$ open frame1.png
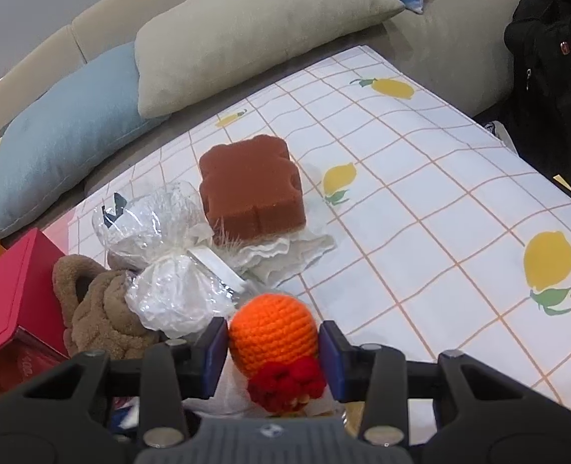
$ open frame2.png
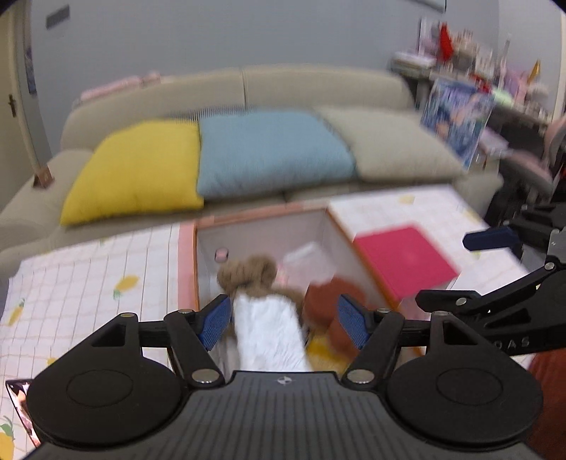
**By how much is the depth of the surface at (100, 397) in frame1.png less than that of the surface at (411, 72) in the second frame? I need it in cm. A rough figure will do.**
112 cm

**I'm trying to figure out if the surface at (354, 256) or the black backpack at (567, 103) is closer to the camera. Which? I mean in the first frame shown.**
the surface at (354, 256)

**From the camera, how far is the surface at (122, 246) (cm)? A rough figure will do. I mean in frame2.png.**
51 cm

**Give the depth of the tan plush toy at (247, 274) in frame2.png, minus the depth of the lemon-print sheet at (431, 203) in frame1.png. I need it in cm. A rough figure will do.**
6 cm

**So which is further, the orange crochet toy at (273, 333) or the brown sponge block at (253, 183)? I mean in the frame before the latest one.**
the brown sponge block

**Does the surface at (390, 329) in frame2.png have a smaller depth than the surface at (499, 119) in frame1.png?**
yep

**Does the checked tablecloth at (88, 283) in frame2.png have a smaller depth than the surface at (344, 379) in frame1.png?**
nope

